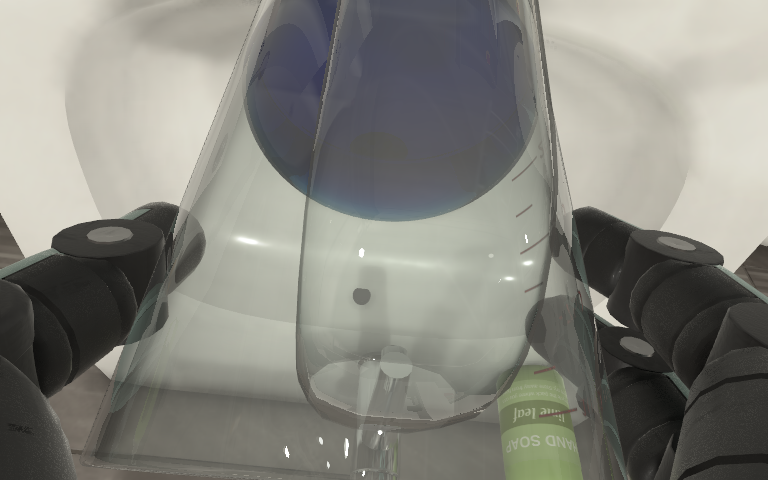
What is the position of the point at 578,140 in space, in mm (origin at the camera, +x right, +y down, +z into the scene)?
(153, -78, 387)

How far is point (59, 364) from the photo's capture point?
0.09 meters

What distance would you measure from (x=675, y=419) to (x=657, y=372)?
18 mm

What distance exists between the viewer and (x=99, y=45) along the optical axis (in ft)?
0.99

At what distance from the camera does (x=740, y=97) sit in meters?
0.29

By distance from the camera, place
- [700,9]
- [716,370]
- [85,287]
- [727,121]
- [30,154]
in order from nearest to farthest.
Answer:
[716,370] < [85,287] < [700,9] < [727,121] < [30,154]

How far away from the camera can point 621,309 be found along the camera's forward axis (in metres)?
0.13

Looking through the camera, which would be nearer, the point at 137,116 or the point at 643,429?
the point at 643,429

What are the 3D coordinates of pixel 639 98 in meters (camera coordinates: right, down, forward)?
(0.168, -0.093, 0.325)

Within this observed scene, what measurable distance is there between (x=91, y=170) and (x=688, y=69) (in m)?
0.40

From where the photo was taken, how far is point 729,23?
0.26 m

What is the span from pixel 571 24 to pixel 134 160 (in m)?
0.33

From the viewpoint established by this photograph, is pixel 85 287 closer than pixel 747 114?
Yes

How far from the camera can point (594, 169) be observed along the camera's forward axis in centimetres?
39.5

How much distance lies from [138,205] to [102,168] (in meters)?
0.05

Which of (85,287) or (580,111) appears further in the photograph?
(580,111)

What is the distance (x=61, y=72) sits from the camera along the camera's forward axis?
0.30 m

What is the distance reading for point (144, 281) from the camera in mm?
118

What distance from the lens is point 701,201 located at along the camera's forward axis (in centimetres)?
34.4

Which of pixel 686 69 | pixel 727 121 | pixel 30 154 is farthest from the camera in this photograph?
pixel 30 154

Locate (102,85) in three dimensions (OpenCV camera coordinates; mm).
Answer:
(-190, -104, 333)

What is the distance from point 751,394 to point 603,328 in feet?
0.24

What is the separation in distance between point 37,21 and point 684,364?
1.135ft
